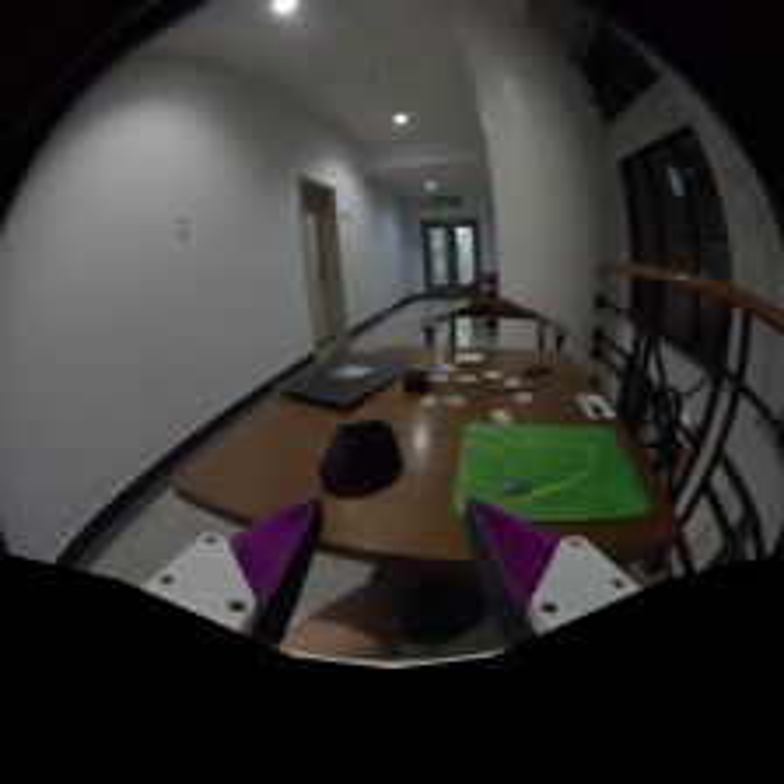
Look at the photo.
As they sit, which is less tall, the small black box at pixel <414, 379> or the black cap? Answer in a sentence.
The one that's less tall is the small black box.
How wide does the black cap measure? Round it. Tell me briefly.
The true width of the black cap is 9 centimetres.
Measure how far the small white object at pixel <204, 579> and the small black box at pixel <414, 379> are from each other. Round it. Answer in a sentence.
Measured in 3D, the distance from the small white object at pixel <204, 579> to the small black box at pixel <414, 379> is 57 centimetres.
